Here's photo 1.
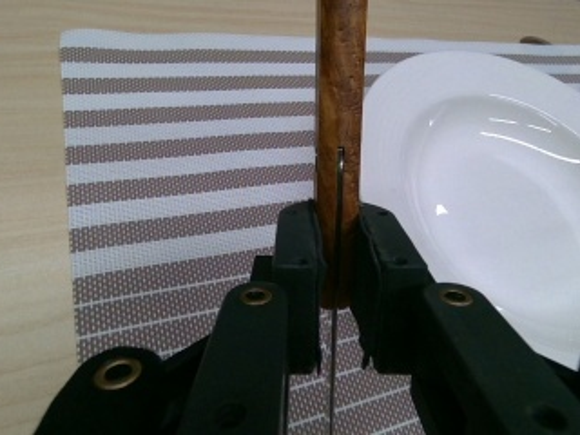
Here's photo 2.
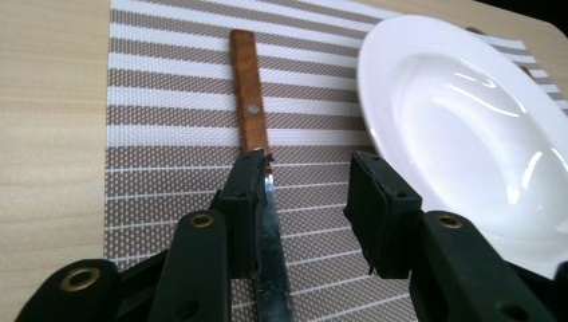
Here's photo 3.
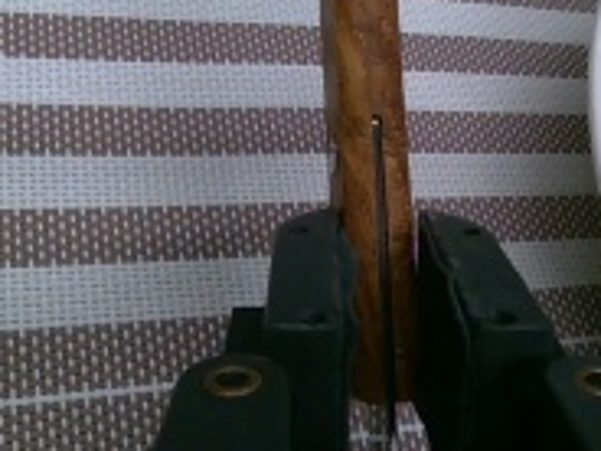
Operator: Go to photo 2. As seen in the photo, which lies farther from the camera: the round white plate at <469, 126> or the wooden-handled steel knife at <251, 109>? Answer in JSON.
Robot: {"result": "round white plate"}
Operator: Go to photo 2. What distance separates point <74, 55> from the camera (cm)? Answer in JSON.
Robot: {"result_cm": 14.5}
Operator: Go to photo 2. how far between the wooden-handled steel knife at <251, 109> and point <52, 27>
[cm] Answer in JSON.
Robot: {"result_cm": 10.9}
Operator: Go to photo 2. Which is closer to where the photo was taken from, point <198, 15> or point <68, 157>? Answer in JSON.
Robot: {"result": "point <68, 157>"}
